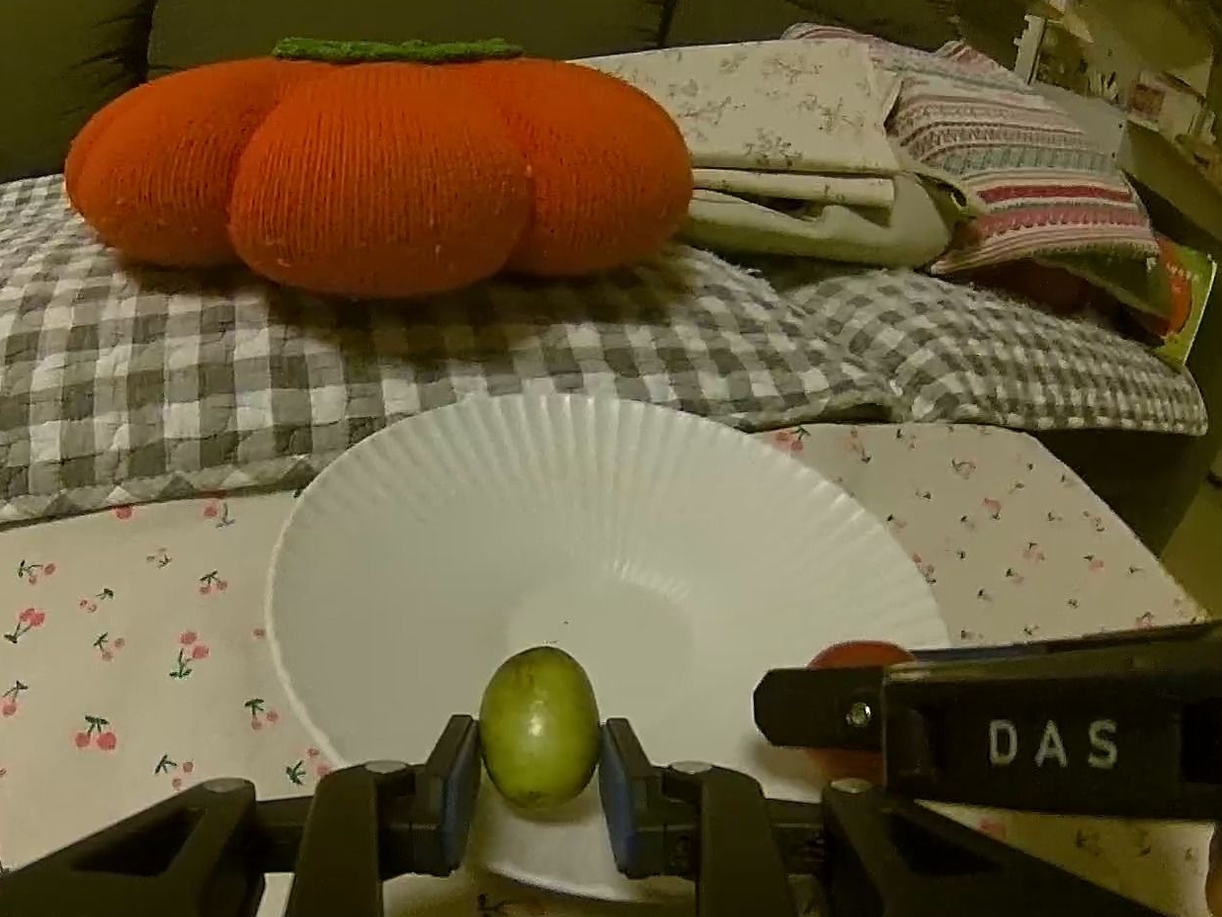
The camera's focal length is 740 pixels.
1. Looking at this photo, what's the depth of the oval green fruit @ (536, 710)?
The oval green fruit @ (536, 710) sits about 14.2 centimeters away.
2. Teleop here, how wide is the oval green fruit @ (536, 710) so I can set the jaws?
2.4 centimeters
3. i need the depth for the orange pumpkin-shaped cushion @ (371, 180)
The depth is 25.7 centimeters.
